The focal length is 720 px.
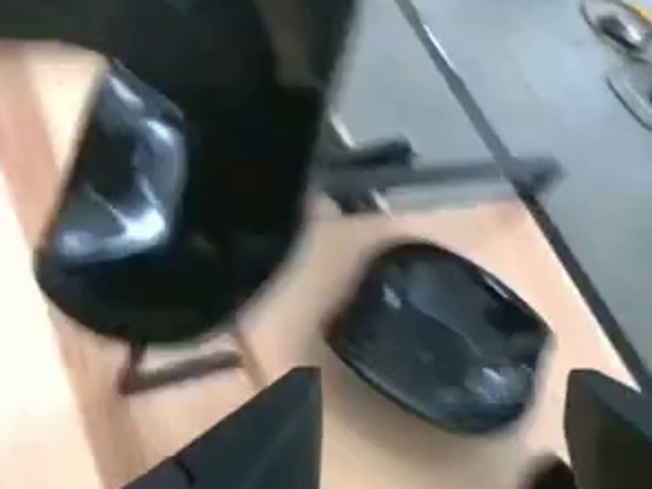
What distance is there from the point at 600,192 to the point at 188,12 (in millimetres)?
2403

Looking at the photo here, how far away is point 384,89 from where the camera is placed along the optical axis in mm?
2248

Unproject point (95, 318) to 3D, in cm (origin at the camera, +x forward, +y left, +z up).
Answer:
(19.8, 6.3, -2.0)

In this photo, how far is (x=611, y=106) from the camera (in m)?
2.83

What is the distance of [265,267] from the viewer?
0.20m

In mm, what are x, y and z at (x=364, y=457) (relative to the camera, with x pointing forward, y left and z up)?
(459, -26, -139)

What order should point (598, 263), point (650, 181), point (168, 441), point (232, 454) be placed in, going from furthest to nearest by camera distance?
point (650, 181)
point (598, 263)
point (168, 441)
point (232, 454)

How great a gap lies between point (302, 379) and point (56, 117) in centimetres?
49.2

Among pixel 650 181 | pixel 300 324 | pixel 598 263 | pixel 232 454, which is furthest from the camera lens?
pixel 650 181

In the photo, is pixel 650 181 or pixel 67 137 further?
pixel 650 181

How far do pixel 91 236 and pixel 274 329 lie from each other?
0.30m

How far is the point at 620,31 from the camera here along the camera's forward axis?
3.16 meters

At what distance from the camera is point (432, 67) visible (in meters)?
2.46

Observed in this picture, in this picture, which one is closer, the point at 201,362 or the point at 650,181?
the point at 201,362

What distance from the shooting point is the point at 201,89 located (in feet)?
0.64

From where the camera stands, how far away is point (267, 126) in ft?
0.64

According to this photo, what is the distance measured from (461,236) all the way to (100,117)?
470 mm

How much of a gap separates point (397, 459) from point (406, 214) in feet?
0.75

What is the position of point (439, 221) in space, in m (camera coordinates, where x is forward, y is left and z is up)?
(0.635, -0.102, 0.020)

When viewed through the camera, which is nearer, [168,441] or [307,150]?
[307,150]

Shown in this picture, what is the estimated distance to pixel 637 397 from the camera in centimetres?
8.9

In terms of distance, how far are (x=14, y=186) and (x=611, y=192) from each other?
7.467 feet

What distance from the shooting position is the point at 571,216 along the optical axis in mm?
2223
